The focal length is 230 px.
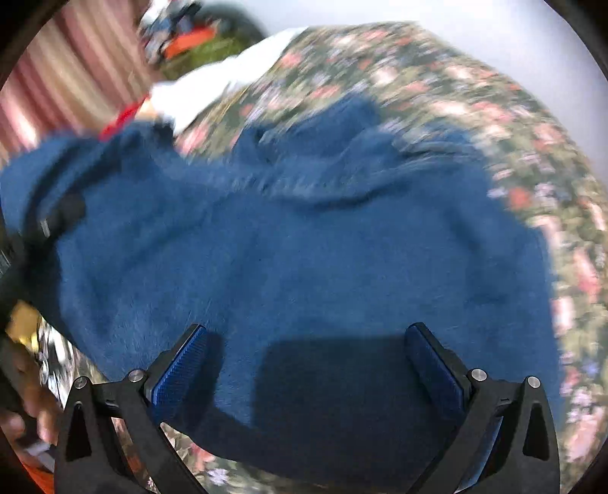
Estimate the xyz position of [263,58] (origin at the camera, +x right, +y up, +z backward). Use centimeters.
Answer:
(-10.3, 48.0, -41.1)

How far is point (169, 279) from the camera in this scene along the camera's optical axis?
0.14 m

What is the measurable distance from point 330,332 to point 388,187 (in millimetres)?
110

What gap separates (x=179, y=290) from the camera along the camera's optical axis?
13.8 centimetres

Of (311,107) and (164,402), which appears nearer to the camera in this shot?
(164,402)

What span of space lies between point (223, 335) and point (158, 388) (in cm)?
6.5

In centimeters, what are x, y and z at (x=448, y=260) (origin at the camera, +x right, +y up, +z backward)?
(9.3, -0.3, -13.4)

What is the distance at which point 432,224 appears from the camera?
14.4 cm

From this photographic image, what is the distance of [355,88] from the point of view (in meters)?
0.31

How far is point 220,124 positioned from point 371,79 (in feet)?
0.88

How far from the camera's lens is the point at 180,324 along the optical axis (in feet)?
0.41

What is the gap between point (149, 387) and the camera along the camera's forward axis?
61mm

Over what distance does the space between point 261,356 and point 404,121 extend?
23.8cm

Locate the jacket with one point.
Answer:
[304, 247]

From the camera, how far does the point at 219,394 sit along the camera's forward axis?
111 mm

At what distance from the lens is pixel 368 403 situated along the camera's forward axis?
102 millimetres

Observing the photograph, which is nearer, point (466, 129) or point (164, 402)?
point (164, 402)

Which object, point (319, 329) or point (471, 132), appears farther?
point (471, 132)
